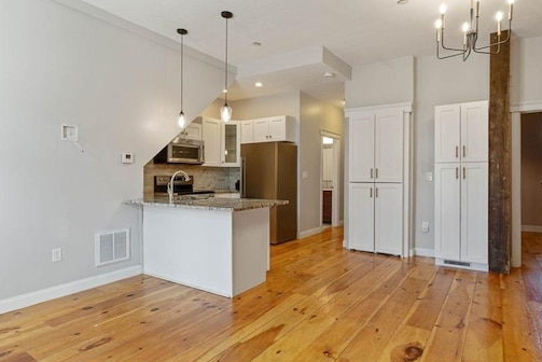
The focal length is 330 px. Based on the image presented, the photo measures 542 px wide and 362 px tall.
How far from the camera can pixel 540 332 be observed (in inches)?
93.5

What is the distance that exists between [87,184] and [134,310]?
4.60ft

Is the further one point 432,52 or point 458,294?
point 432,52

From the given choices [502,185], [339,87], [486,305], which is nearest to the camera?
[486,305]

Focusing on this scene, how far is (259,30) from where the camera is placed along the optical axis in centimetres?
391

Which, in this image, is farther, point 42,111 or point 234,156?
point 234,156

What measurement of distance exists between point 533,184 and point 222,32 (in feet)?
21.3

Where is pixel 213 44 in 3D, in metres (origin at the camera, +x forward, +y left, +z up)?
(4.34, 0.73, 1.75)

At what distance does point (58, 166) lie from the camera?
10.7 feet

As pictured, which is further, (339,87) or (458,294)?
(339,87)

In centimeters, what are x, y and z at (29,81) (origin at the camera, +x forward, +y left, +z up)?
(307, 214, 89)

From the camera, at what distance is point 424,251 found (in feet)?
15.2

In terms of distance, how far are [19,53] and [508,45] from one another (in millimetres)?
5129

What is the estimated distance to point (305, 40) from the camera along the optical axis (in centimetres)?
419

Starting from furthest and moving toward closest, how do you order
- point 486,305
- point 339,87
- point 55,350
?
point 339,87, point 486,305, point 55,350

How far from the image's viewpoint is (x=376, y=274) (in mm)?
3851

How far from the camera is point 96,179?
3.58 metres

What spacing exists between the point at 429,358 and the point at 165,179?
4.25m

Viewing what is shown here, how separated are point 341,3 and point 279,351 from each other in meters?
3.13

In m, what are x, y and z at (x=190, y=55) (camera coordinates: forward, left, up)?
(4.45, 1.05, 1.65)

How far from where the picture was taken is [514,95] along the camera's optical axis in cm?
398

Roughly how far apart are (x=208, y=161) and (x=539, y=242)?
5.67 m

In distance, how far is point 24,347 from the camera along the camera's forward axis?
7.74 feet
